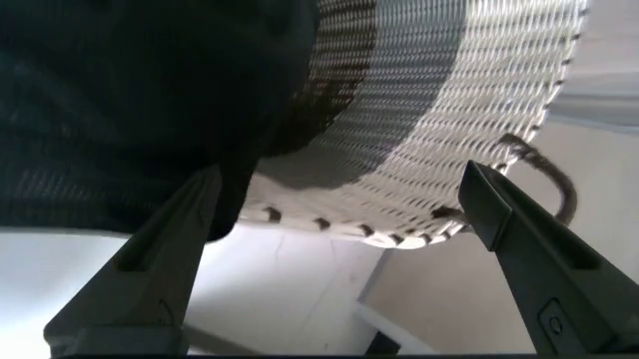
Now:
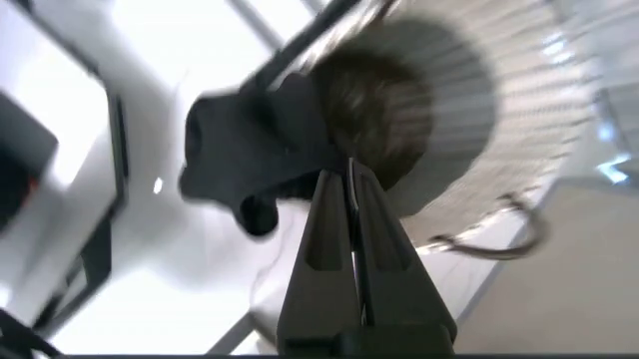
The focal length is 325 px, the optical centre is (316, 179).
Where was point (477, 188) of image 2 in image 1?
[458, 128]
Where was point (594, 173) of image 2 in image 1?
hidden
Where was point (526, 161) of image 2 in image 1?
[516, 88]
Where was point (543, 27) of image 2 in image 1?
out of view
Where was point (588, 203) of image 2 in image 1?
hidden
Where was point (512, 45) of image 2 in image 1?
out of view
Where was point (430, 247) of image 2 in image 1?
[445, 232]
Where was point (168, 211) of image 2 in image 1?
out of view
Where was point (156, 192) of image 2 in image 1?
out of view
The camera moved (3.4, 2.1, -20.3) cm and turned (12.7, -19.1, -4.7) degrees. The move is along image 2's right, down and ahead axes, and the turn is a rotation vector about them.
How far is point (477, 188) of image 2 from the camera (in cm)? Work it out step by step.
In image 1: (458, 128)
Lens distortion: small
With the camera's turn undone = (458, 128) rotated by (-12.7, 19.1, 4.7) degrees = (616, 217)
Disparity in x = 616 - 477 = 139 px
Pixels from centre = 616 - 316 = 300 px
Depth = (focal length · move right - pixels from centre · move ahead) / disparity = (325 · 3.4 - 300 · (-20.3)) / 139 = (1105 - (-6090)) / 139 = 7195 / 139 = 51.8 cm
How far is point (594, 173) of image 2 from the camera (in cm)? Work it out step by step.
In image 1: hidden, so can't triangulate
Depth by eye ≈ 119.9 cm
